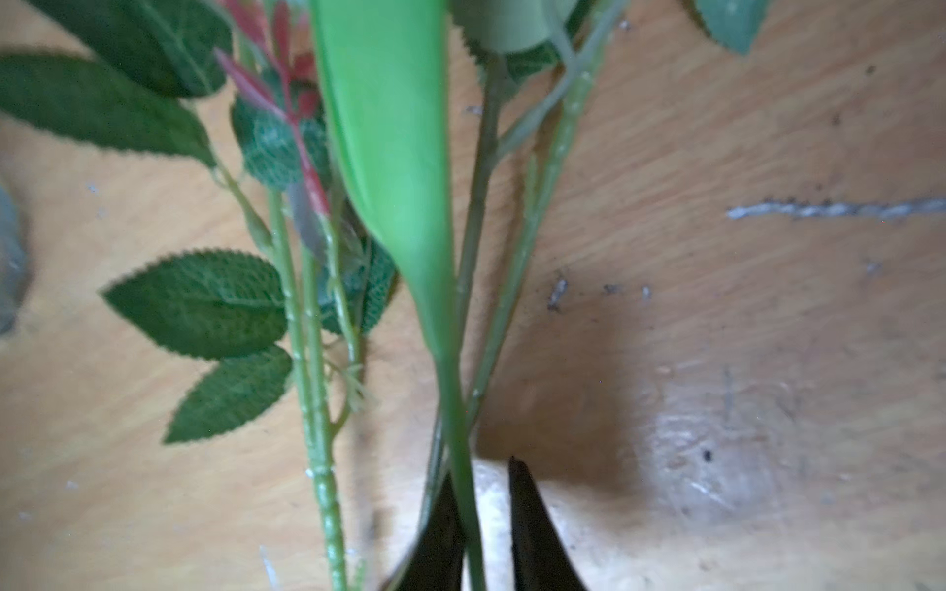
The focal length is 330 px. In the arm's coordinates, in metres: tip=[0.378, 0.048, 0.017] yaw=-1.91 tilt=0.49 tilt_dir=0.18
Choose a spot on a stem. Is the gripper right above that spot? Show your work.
Stem: pixel (313, 399)
Going straight down, the gripper lands at: (487, 466)
Offset right in the image ≈ -0.049 m
Offset up in the image ≈ 0.021 m
Image right, in the arm's axes = (cos(yaw), sin(yaw)) = (cos(-1.91), sin(-1.91)) = (-0.333, -0.943)
Image up, in the arm's axes = (-sin(yaw), cos(yaw)) = (0.943, -0.333)
Move = offset right × image right + offset up × image up = -0.049 × (-0.333, -0.943) + 0.021 × (0.943, -0.333) = (0.036, 0.039) m
Goal = tip + move = (0.378, 0.048) + (0.036, 0.039) = (0.414, 0.087) m
Length of the move = √(0.036² + 0.039²) = 0.053 m
Lined up (within 0.02 m)? 0.053 ≥ 0.02, so no
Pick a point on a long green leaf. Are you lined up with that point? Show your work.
Long green leaf: pixel (139, 121)
Going straight down, the gripper lands at: (487, 466)
Offset right in the image ≈ -0.069 m
Offset up in the image ≈ 0.086 m
Image right, in the arm's axes = (cos(yaw), sin(yaw)) = (cos(-1.91), sin(-1.91)) = (-0.333, -0.943)
Image up, in the arm's axes = (-sin(yaw), cos(yaw)) = (0.943, -0.333)
Move = offset right × image right + offset up × image up = -0.069 × (-0.333, -0.943) + 0.086 × (0.943, -0.333) = (0.104, 0.036) m
Goal = tip + move = (0.378, 0.048) + (0.104, 0.036) = (0.482, 0.084) m
Length of the move = √(0.104² + 0.036²) = 0.110 m
Lined up (within 0.02 m)? 0.110 ≥ 0.02, so no
